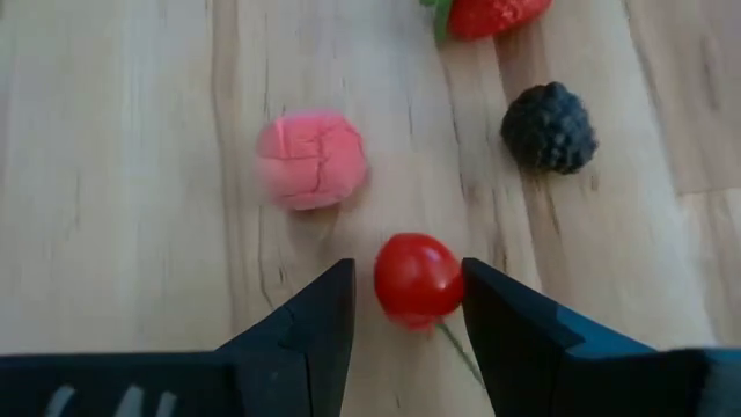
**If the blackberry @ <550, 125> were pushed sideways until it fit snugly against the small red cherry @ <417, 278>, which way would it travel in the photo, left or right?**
Left

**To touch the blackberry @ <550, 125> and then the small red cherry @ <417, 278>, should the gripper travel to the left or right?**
Left

